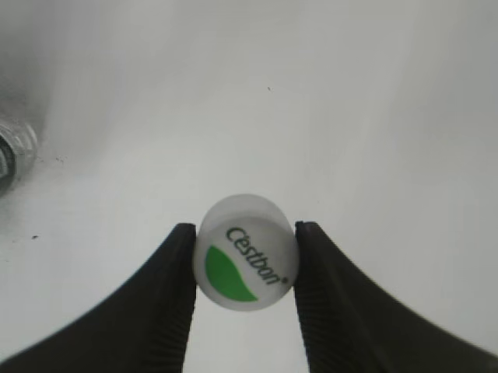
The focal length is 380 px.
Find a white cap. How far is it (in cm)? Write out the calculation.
Pixel: (246, 262)
Edge pixels: (194, 252), (298, 252)
Size in pixels = 298 − 194 = 104 px
Physical size ≈ 2.8 cm
Depth = focal length × physical size ÷ size in pixels = 380 × 2.8 ÷ 104 = 10.2 cm
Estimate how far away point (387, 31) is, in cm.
25.2
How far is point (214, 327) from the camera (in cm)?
29.9
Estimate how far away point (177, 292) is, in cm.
9.1
